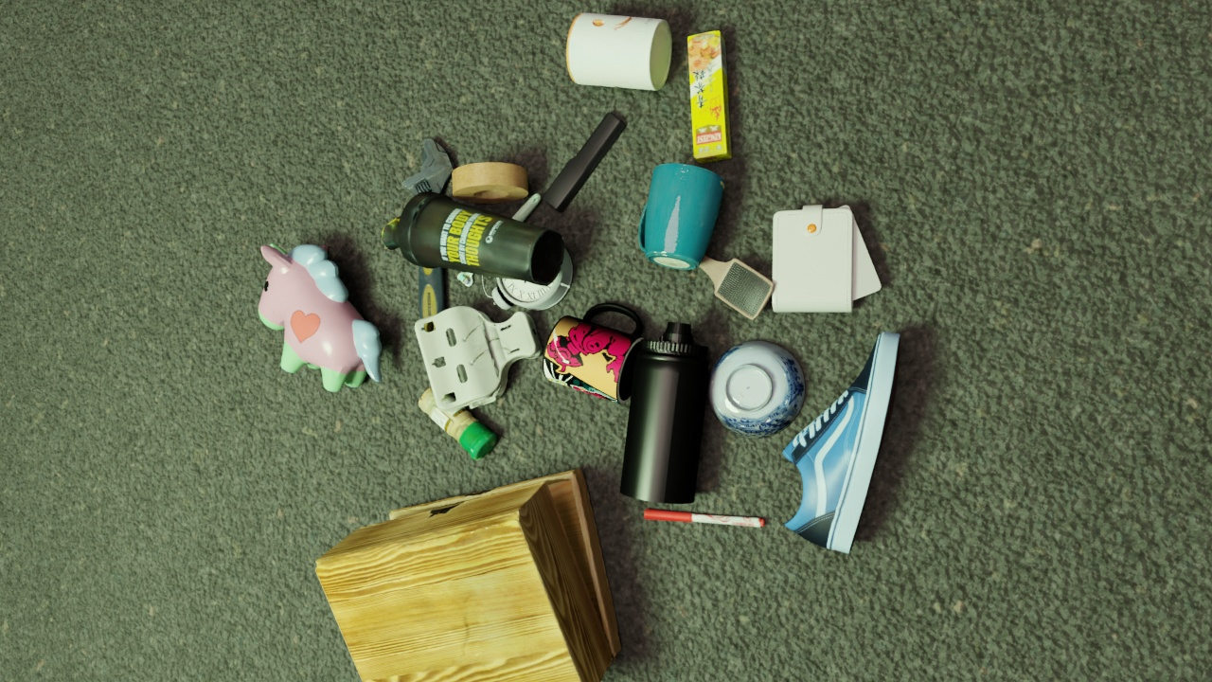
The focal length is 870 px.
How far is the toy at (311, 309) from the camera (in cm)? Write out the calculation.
Edges: (272, 246), (337, 391)
True span across the view ~ 21.4 cm
Span in pixels = sqrt((337 - 272)**2 + (391 - 246)**2) = 159 px
Distance = focal length * true span / span in pixels = 870 * 21.4 / 159 = 117.1 cm
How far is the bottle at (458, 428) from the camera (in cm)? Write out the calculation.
Edges: (425, 390), (490, 452)
True span across the view ~ 11.5 cm
Span in pixels = sqrt((490 - 425)**2 + (452 - 390)**2) = 90 px
Distance = focal length * true span / span in pixels = 870 * 11.5 / 90 = 111.2 cm
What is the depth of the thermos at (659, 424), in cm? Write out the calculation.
Edges: (675, 322), (658, 503)
True span across the view ~ 20.8 cm
Span in pixels = sqrt((675 - 658)**2 + (503 - 322)**2) = 182 px
Distance = focal length * true span / span in pixels = 870 * 20.8 / 182 = 99.4 cm
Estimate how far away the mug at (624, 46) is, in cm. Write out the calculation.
Edges: (565, 51), (671, 51)
True span across the view ~ 12.7 cm
Span in pixels = 671 - 565 = 106 px
Distance = focal length * true span / span in pixels = 870 * 12.7 / 106 = 104.2 cm
